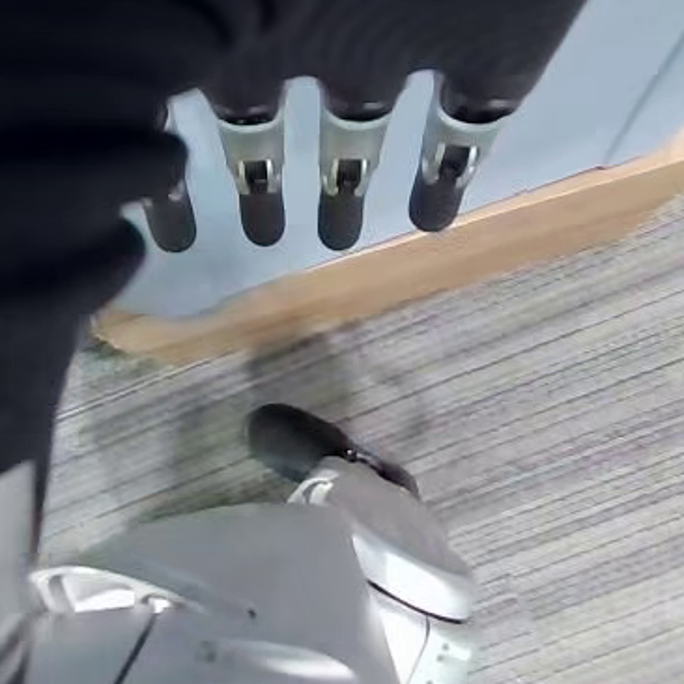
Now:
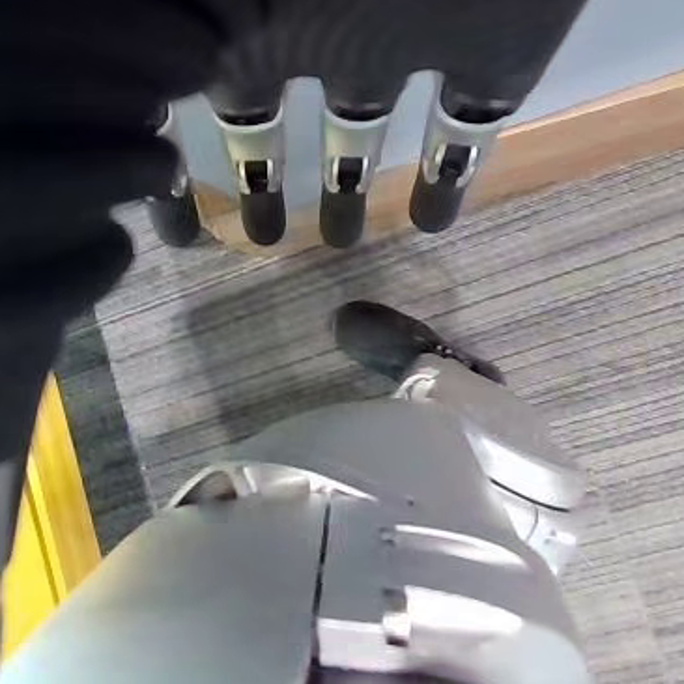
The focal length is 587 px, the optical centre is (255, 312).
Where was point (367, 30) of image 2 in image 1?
on the gripper
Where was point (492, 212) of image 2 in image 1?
[392, 317]
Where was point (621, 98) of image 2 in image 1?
[483, 211]
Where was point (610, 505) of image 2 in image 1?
[531, 613]
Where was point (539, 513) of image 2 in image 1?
[430, 625]
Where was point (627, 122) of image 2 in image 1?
[496, 233]
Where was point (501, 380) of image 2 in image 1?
[409, 483]
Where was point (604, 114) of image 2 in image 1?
[472, 226]
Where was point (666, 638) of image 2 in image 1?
out of view
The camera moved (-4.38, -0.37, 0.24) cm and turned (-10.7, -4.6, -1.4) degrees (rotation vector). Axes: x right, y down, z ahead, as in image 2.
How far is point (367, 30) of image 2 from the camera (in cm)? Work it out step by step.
Match in image 1: it moves with the camera, so can't triangulate
Depth: about 9.4 cm
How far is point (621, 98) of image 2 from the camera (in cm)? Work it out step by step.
Match in image 1: (483, 211)
Lens distortion: small
Without the rotation = (483, 211) rotated by (10.7, 4.6, 1.4) degrees = (557, 94)
Disparity in x = 557 - 621 = -64 px
Pixels from centre = 557 - 255 = 302 px
Depth = (focal length * move right - pixels from centre * move ahead) / disparity = (587 * (-4.38) - 302 * 0.24) / (-64) = (-2571.06 - 72.48) / (-64) = -2643.54 / (-64) = 41.3 cm
